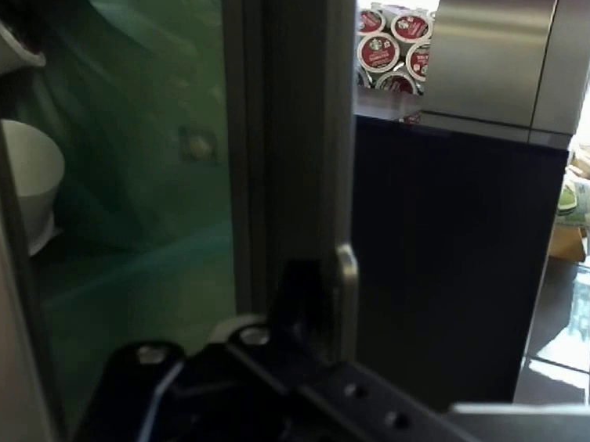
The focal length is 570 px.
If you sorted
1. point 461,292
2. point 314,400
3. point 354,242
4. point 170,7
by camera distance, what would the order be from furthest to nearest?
point 354,242
point 461,292
point 170,7
point 314,400

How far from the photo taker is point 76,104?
0.259m

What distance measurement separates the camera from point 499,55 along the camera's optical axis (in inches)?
16.98

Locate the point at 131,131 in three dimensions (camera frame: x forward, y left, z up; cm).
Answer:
(25.3, 6.9, 3.8)

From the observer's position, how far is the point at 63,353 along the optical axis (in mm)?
288

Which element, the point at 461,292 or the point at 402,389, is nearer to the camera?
the point at 461,292

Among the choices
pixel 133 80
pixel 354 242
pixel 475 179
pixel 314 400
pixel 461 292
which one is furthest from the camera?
pixel 354 242

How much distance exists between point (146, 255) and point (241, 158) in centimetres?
7.1

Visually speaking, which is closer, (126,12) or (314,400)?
(314,400)

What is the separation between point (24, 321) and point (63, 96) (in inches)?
5.37

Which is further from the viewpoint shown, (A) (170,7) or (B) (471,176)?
(B) (471,176)

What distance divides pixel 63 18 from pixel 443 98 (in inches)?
12.07

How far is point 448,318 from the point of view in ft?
1.439

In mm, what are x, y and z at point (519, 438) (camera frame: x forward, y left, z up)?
(86, -35, -34)

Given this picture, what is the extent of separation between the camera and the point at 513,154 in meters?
0.373

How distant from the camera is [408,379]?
48.3cm

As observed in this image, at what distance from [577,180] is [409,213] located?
18.72 inches

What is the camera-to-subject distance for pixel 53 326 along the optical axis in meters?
0.288

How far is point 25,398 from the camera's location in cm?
16.6

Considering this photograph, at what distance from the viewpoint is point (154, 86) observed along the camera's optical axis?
0.237 meters

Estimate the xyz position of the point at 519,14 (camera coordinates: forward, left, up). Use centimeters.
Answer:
(42.4, -17.1, 15.9)

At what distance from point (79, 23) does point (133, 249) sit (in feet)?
0.327

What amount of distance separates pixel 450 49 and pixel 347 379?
40.8 cm
